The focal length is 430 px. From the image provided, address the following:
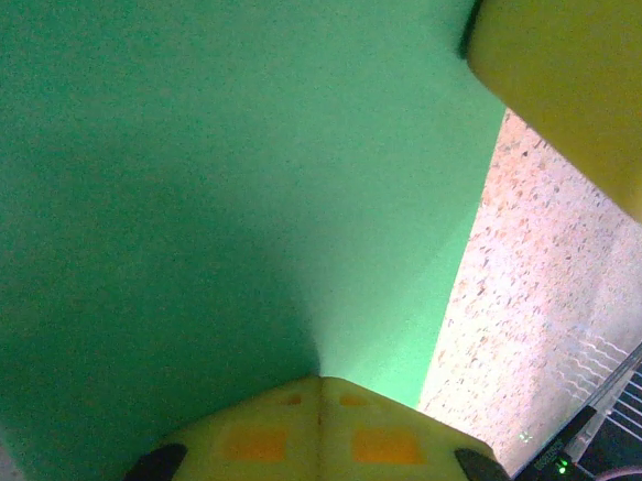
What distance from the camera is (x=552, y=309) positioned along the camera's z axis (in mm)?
189

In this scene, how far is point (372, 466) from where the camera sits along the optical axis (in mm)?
58

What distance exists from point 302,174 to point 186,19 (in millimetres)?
26

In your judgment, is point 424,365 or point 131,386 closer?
point 131,386

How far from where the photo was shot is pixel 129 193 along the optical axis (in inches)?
1.94

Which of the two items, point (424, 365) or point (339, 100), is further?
point (424, 365)

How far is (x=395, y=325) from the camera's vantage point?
0.342ft

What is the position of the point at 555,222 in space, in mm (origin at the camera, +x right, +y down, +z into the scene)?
(78, -6, 143)

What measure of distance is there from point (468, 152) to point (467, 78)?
0.65 inches

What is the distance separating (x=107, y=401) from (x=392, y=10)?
0.069m

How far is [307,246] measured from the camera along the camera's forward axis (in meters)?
0.072

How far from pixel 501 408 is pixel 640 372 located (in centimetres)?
48.8

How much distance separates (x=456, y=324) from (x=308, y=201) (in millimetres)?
80

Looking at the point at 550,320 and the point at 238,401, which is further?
the point at 550,320

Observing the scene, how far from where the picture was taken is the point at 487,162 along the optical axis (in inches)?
3.82

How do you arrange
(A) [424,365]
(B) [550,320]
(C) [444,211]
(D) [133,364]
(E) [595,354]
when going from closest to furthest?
(D) [133,364] < (C) [444,211] < (A) [424,365] < (B) [550,320] < (E) [595,354]

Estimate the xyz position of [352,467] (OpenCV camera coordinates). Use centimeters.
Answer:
(0.4, 3.1, 5.8)

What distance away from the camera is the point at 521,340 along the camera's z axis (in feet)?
0.589

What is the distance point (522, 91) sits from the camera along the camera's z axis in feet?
0.216

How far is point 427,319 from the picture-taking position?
4.48 inches

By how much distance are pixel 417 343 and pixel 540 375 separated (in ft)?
0.513

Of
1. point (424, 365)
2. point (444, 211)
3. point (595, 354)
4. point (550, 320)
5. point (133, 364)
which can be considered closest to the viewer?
point (133, 364)

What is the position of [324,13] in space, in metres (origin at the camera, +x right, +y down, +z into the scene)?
(0.000, -0.029, 0.054)
